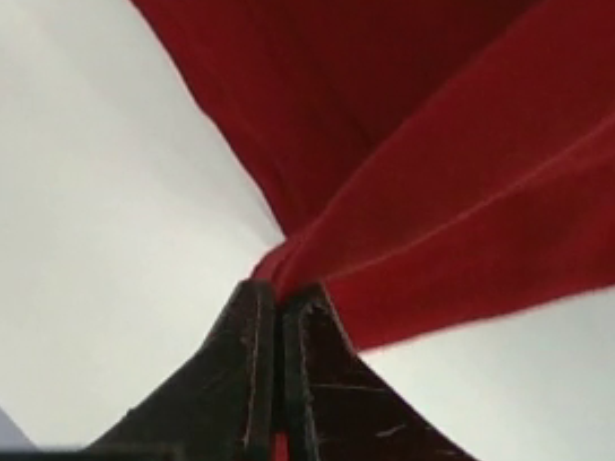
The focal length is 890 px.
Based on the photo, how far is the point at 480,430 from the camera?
0.252 meters

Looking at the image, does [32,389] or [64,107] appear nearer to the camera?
[64,107]

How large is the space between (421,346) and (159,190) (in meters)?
0.082

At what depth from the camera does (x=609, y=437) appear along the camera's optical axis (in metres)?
0.240

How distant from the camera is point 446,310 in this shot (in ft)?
0.734

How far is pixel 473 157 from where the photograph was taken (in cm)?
16.8

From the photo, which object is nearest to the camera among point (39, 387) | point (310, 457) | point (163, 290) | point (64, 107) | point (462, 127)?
point (310, 457)

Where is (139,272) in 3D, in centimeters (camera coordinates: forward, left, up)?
(25.9, 5.0, -1.2)

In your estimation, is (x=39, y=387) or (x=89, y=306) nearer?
(x=89, y=306)

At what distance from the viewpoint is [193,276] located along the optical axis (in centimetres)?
25.3

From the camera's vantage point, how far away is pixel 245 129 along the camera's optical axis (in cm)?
21.1

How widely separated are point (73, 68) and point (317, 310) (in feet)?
0.413

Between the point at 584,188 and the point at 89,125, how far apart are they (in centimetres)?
12.6

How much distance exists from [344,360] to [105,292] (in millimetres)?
176

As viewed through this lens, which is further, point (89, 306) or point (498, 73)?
point (89, 306)

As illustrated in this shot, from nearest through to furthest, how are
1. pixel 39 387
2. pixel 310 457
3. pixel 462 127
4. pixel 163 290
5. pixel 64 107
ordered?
1. pixel 310 457
2. pixel 462 127
3. pixel 64 107
4. pixel 163 290
5. pixel 39 387

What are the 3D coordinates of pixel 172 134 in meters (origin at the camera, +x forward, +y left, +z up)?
(0.225, 0.035, 0.025)

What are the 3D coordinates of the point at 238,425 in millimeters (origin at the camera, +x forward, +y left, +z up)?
(86, 7, -19)

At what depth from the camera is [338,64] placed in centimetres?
19.7

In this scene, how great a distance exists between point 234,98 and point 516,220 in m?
0.071

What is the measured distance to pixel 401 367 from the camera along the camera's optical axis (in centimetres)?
24.7

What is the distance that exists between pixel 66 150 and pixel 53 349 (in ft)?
0.275

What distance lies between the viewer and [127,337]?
0.278m
